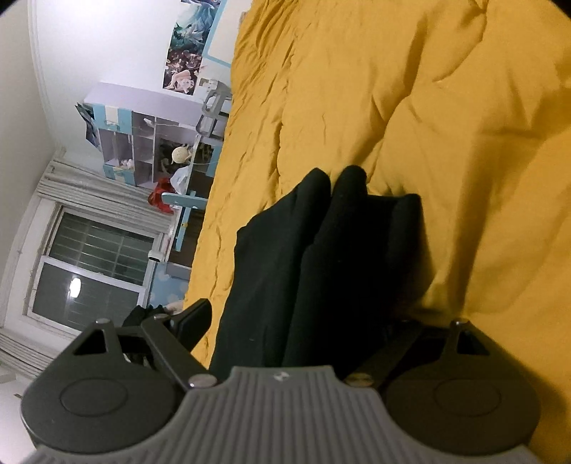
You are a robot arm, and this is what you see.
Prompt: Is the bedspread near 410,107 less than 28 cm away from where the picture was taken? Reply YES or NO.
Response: YES

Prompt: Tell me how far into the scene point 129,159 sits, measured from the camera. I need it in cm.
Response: Close to 238.6 cm.

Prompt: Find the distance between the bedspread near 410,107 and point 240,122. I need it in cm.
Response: 111.1 cm or so.

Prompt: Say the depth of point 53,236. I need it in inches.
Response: Maybe 91.7 in.

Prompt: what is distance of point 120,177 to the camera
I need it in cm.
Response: Roughly 259.4 cm from the viewpoint.

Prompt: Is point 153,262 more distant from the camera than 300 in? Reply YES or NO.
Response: NO

